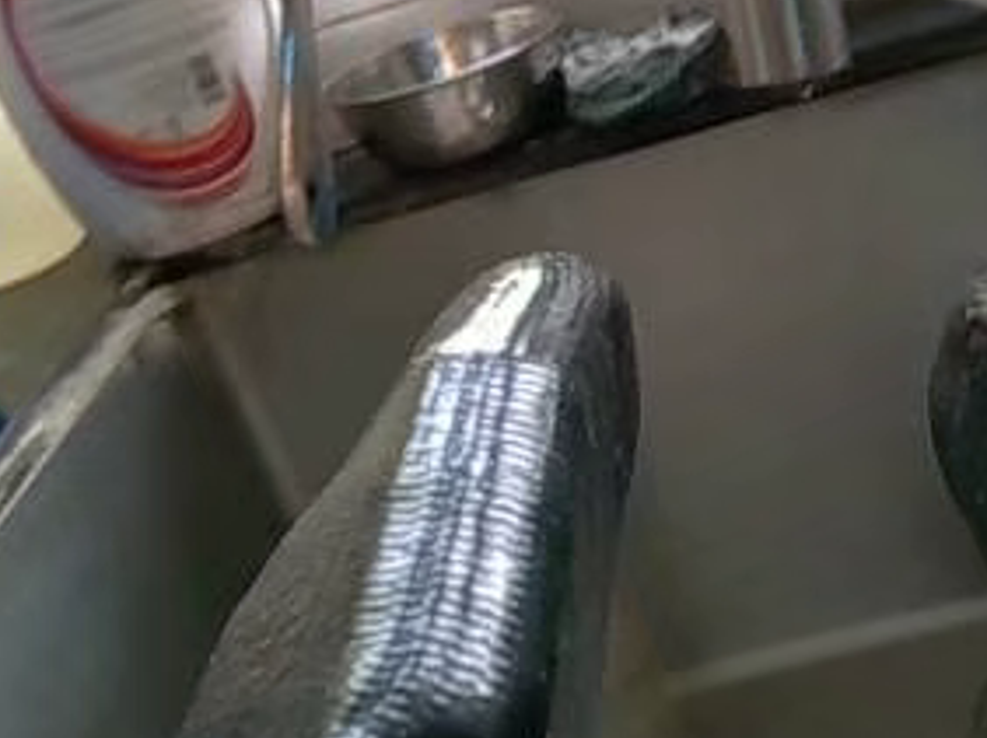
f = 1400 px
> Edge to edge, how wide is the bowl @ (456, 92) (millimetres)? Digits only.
73
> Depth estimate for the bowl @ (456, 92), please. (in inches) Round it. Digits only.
19
